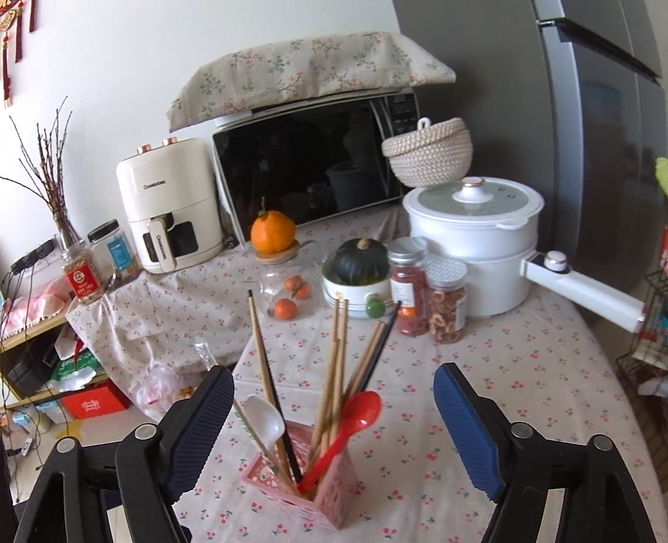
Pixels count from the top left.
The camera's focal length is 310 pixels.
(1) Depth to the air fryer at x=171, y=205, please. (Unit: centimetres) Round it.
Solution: 60 cm
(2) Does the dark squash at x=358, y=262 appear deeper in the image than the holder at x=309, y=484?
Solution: Yes
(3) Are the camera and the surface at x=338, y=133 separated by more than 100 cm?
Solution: No
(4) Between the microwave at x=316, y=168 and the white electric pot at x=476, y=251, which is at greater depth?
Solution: The microwave
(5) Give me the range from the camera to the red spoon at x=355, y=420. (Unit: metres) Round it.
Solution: 0.23 m
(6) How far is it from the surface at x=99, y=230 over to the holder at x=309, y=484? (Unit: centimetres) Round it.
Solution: 73 cm
